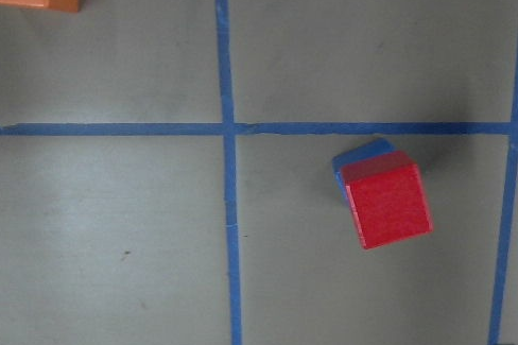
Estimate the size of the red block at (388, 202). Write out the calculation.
Real size ≈ 6.1 cm
Endpoints: (376, 157), (398, 240)
Size in pixels = √((398 − 376)² + (240 − 157)²) = 86 px
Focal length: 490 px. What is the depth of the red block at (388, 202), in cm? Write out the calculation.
Depth = focal length × real size ÷ size in pixels = 490 × 6.1 ÷ 86 = 34.8 cm
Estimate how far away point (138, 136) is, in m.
0.41
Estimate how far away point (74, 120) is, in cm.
40.6
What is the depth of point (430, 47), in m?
0.39
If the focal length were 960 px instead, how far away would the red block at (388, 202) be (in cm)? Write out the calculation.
Depth = focal length × real size ÷ size in pixels = 960 × 6.1 ÷ 86 = 68.1 cm
